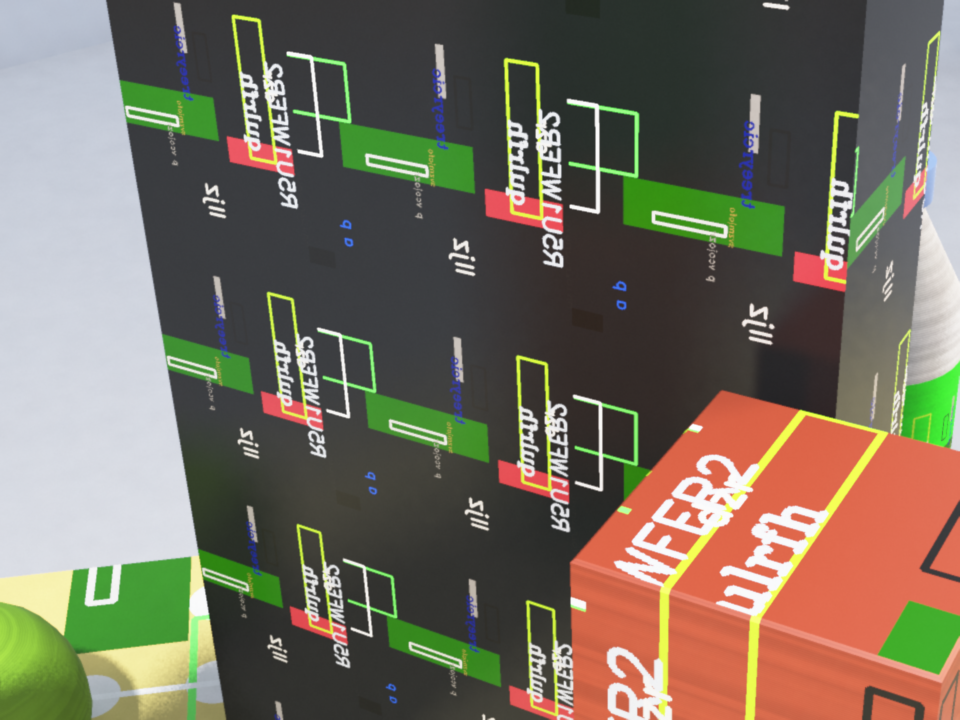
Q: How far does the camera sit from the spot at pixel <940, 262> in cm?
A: 53.8 centimeters
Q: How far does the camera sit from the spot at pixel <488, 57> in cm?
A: 36.5 centimeters
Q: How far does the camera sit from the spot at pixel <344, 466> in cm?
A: 45.3 centimeters
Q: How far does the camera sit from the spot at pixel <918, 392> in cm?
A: 54.4 centimeters
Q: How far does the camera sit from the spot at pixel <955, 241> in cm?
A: 263.5 centimeters
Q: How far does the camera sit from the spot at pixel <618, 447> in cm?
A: 39.8 centimeters
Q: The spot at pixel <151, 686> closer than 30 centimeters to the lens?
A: no
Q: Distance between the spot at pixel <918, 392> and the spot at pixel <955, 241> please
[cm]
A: 219.1 centimeters
